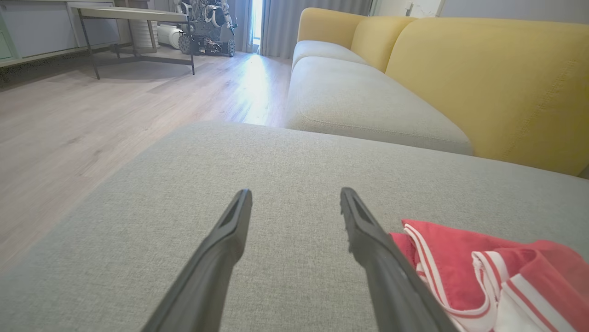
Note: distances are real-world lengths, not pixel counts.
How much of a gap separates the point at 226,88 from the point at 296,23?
2.18 meters

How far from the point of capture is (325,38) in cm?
258.7

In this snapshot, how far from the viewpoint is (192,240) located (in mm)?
215

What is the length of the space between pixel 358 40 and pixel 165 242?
268.3 cm

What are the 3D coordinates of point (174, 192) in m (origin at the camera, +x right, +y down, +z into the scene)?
(-0.144, 0.020, 0.268)

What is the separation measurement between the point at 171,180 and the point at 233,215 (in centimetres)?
23.9

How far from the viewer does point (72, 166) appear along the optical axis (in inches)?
33.13

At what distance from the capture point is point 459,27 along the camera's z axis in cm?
87.7

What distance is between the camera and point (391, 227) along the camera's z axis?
251mm

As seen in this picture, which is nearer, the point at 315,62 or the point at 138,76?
the point at 315,62

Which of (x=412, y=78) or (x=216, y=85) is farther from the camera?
(x=216, y=85)

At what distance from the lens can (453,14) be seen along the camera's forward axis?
1.36m

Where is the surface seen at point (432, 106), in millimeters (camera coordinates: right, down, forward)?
(587, -293, 938)

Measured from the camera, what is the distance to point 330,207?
0.875 ft

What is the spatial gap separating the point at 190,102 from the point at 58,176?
2.888 feet

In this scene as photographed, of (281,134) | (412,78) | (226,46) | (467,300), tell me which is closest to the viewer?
(467,300)

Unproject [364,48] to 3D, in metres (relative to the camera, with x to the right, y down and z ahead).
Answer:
(0.638, -1.157, 2.025)

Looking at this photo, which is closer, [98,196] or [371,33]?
[98,196]

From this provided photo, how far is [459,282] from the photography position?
18.5 cm

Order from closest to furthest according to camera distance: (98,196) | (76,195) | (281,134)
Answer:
(98,196) < (281,134) < (76,195)

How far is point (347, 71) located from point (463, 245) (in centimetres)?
111.0

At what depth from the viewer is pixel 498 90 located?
643mm

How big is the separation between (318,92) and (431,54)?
2.169ft
